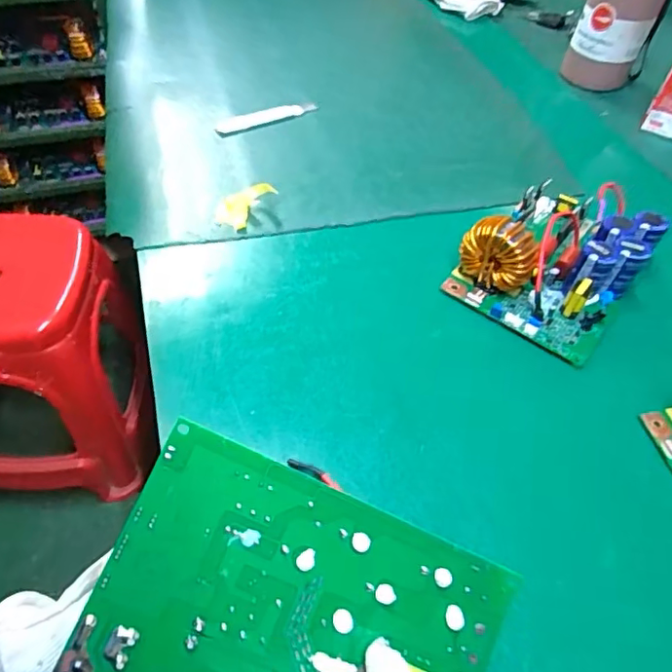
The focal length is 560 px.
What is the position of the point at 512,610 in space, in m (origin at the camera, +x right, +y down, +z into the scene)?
(0.110, 0.173, 0.366)

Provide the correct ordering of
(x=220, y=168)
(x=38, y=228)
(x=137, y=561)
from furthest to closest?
1. (x=38, y=228)
2. (x=220, y=168)
3. (x=137, y=561)

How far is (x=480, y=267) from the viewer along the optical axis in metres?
0.53

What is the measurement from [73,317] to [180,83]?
1.259 feet

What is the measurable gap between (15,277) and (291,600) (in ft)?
2.60

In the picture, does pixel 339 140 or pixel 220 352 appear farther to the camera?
pixel 339 140

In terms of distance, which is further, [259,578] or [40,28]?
[40,28]

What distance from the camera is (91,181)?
1.25 m

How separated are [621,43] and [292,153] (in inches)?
19.33

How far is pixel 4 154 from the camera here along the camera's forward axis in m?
1.14

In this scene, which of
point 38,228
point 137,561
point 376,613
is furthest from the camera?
point 38,228

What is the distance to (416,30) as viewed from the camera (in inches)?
38.03

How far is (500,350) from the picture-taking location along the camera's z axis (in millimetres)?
502

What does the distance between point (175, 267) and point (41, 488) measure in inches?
29.21

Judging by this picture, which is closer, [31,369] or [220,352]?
[220,352]

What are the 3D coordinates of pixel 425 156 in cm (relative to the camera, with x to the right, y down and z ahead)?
(10.1, -20.8, 66.2)

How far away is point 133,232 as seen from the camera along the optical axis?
54.4 centimetres

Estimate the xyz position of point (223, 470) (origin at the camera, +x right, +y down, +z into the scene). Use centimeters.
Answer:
(-5.5, 6.5, 27.1)

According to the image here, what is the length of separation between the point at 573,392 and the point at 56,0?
107.7 cm

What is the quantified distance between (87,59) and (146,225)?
0.71 metres

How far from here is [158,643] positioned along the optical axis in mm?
256

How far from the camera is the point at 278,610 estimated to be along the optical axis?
0.27 metres

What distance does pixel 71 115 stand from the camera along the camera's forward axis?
112.2cm
